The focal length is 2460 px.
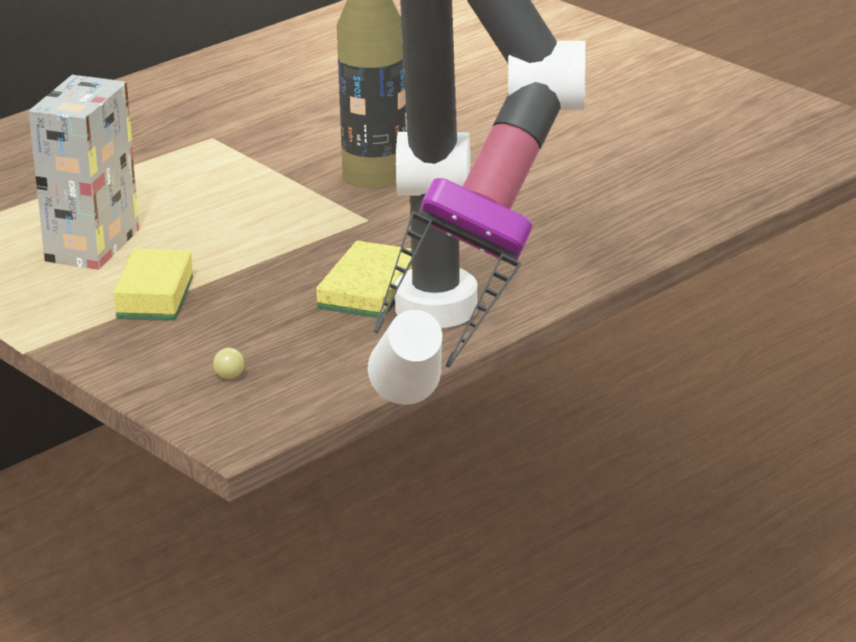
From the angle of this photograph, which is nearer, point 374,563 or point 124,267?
point 124,267

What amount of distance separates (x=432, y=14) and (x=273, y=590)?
3.561 ft

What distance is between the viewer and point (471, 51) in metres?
3.169

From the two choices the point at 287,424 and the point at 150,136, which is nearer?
the point at 287,424

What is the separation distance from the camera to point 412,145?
2.440m

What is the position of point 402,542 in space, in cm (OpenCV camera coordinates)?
(-3.4, 29.4, 326.4)

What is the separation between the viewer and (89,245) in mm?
2641

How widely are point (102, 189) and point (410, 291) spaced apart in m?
0.364

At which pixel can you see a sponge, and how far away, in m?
[362,280], 2.567 m

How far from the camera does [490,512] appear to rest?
130.85 inches

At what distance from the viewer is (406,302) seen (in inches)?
99.14

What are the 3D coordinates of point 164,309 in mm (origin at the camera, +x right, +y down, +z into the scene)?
(-272, -12, 2544)

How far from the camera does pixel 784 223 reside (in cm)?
275.7

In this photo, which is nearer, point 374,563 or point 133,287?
point 133,287

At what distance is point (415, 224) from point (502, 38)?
28.2cm

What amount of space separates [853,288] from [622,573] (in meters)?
0.875

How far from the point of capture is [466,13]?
3283mm

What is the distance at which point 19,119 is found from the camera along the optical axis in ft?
9.866

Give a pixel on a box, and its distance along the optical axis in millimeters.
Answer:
(84, 171), 2598 millimeters
